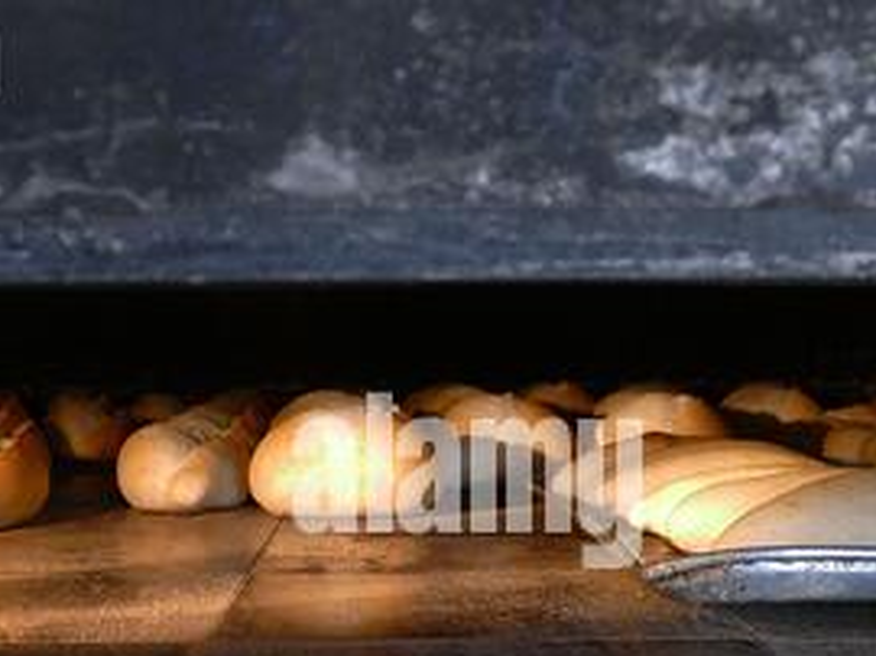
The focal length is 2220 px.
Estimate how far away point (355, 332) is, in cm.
163.1
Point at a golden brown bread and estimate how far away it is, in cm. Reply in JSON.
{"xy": [329, 462], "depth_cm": 127.7}
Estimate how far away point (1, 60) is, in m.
0.761
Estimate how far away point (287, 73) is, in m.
0.764
